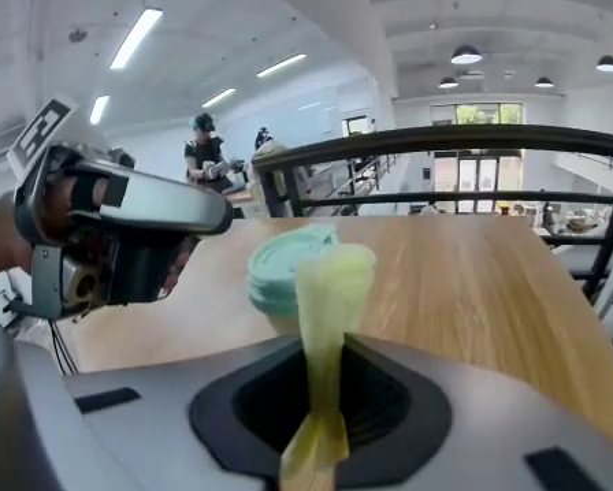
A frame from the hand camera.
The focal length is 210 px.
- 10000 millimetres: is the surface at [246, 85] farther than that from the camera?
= No.
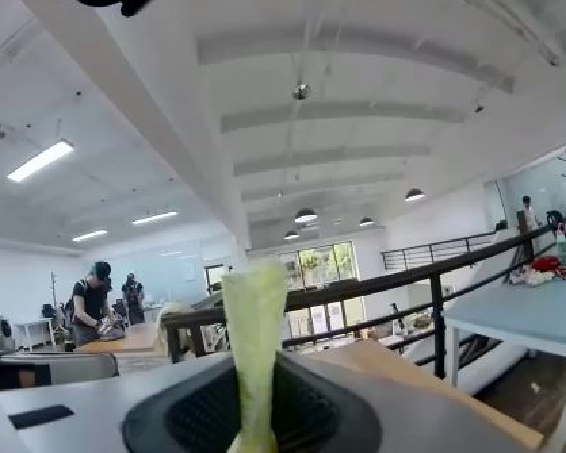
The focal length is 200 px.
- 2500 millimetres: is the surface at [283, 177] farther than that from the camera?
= Yes.
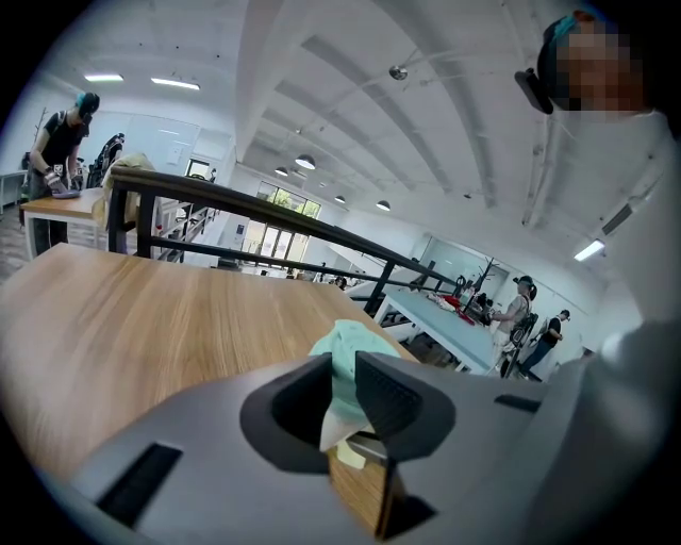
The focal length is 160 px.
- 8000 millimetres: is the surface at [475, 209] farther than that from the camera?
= No.
